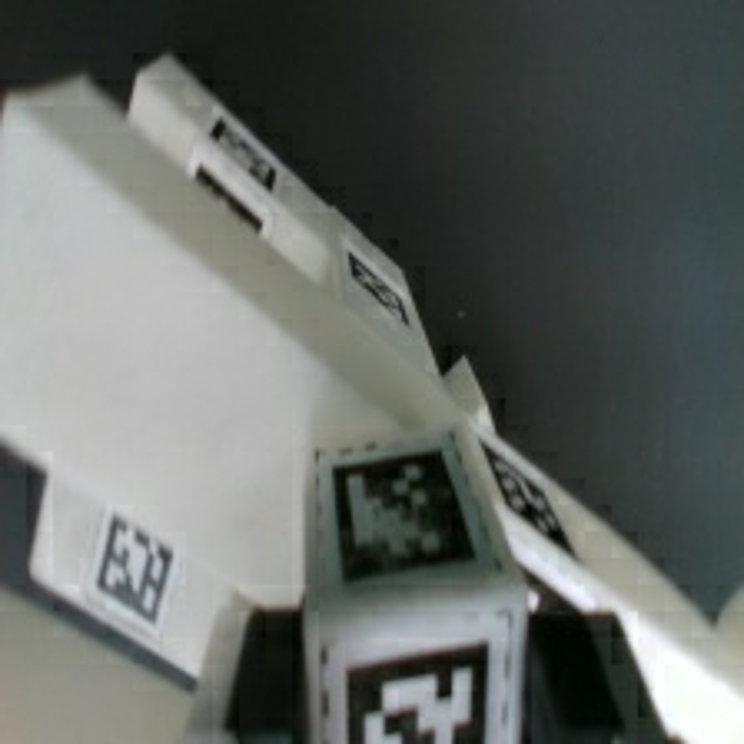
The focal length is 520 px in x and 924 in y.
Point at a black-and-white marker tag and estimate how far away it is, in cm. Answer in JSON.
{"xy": [436, 699], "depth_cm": 7.0}
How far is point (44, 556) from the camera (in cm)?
17.2
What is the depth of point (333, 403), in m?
0.101
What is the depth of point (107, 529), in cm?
16.9
